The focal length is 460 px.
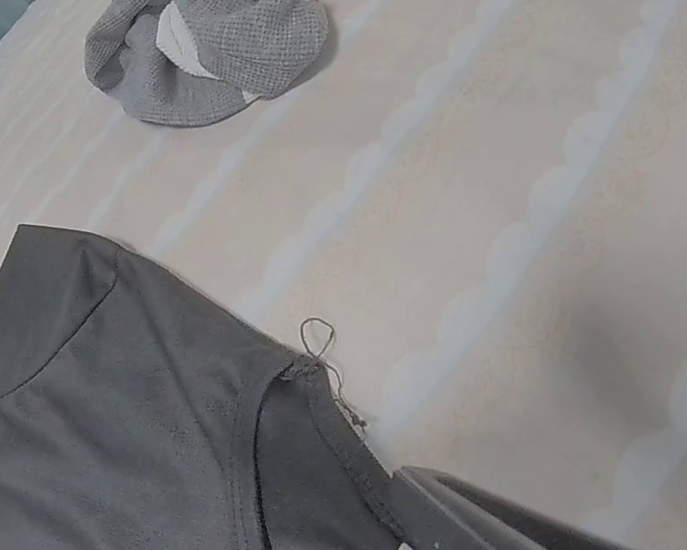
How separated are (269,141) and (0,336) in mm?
206

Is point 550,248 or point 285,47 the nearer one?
point 550,248

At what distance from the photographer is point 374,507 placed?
0.15m

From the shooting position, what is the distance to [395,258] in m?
0.19

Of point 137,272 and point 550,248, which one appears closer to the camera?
point 550,248

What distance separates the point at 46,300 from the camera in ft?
0.78

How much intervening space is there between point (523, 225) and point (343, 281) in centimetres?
7.3

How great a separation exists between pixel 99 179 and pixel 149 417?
0.646ft

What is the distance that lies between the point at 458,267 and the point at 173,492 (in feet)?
0.47

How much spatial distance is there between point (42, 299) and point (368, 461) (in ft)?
0.69

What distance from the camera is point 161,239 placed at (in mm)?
246

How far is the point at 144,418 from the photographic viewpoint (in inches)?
7.51

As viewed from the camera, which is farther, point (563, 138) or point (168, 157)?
point (168, 157)

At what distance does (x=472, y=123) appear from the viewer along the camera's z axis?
0.679ft

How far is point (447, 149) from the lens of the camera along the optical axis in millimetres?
206

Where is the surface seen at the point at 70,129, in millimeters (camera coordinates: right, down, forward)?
(-245, -138, 364)

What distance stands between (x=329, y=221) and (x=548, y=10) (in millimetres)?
154

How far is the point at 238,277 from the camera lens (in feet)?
0.71

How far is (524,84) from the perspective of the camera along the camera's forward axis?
0.20 metres

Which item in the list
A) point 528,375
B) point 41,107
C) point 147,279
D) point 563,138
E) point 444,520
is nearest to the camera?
point 444,520

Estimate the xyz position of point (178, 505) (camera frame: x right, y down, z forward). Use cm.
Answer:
(-6.0, 9.4, 16.8)

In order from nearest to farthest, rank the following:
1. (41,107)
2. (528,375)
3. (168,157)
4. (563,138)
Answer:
(528,375)
(563,138)
(168,157)
(41,107)

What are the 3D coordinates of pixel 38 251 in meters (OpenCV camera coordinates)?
(-0.192, -0.014, 0.252)
